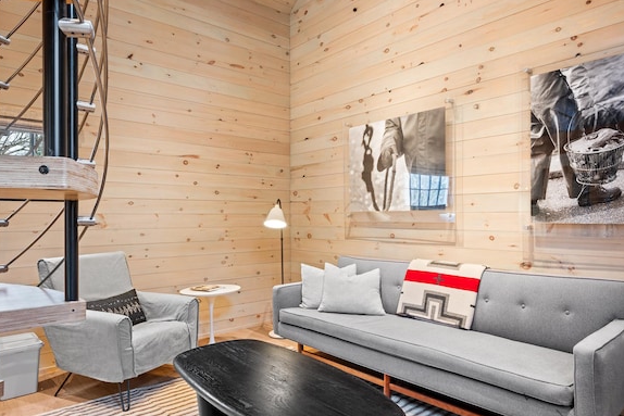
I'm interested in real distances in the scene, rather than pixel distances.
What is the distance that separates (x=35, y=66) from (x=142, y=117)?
852 millimetres

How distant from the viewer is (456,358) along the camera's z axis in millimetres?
2273

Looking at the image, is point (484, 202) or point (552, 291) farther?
point (484, 202)

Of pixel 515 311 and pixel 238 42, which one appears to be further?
pixel 238 42

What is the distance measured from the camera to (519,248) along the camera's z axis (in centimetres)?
289

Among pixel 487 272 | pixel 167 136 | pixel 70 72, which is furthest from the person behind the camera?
pixel 167 136

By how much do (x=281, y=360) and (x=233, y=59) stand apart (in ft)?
10.7

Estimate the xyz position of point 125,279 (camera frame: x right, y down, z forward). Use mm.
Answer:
(-1457, 562, 3376)

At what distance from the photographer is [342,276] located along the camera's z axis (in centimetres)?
345

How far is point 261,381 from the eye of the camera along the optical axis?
6.82 feet

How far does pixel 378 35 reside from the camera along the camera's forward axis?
3.92 m

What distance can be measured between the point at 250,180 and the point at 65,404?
8.41 ft

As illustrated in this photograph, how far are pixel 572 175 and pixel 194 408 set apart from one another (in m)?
2.77

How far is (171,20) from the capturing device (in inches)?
160

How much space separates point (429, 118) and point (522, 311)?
5.35 ft

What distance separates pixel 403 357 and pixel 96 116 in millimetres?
3090

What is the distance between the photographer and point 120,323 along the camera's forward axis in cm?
265

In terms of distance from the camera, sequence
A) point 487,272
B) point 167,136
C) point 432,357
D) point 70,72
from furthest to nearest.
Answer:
point 167,136 > point 487,272 > point 432,357 > point 70,72

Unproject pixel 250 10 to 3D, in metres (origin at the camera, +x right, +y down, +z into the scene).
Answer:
(-0.65, -2.12, 4.61)

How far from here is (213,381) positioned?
2072mm

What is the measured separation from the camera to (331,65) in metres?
4.44

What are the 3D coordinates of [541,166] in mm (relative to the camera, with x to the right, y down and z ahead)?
(1495, -268, 2728)

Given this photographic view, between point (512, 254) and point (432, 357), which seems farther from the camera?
point (512, 254)
